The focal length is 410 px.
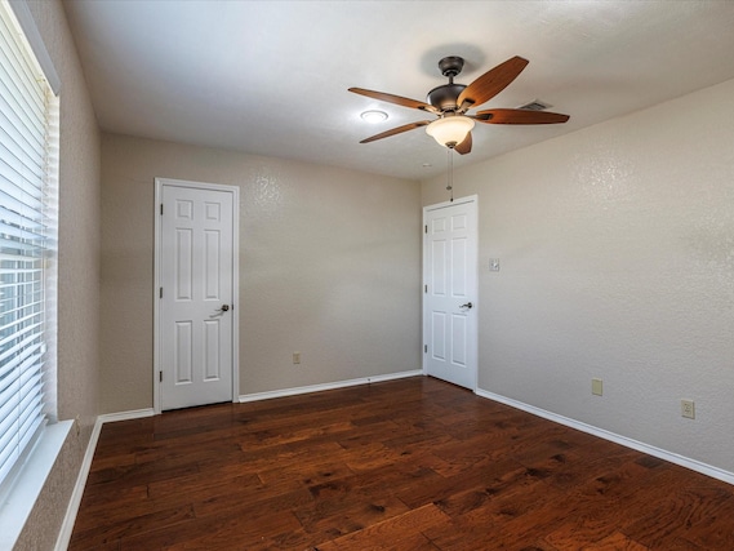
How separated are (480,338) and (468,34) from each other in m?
3.02

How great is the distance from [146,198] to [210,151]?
2.42ft

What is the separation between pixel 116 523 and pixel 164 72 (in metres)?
2.52

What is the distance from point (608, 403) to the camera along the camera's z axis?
3.10 m

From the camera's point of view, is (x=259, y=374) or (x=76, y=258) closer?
(x=76, y=258)

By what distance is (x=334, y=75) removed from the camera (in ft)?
8.16

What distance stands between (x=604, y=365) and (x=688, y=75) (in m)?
2.05

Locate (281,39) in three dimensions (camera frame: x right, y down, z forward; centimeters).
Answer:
(-44, -122, 213)

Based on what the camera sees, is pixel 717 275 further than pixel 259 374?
No

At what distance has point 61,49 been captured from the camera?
1.93m

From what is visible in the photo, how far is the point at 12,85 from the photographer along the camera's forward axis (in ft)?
4.65

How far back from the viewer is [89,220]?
291 centimetres

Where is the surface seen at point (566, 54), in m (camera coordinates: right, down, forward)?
(1.09, -1.21, 2.19)

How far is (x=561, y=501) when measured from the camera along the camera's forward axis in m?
2.25

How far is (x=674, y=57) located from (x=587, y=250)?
1465 mm

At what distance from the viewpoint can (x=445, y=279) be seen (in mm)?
4765

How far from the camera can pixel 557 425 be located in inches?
134

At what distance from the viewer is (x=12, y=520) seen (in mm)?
1271

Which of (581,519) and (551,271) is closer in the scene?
(581,519)

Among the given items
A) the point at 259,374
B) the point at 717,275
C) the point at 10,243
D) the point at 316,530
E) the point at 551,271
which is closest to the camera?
the point at 10,243

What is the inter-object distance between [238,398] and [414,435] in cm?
188

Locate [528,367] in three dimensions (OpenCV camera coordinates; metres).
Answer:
(1.51, 0.86, 3.76)

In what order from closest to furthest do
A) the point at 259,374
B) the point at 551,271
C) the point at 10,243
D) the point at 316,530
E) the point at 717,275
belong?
the point at 10,243 → the point at 316,530 → the point at 717,275 → the point at 551,271 → the point at 259,374
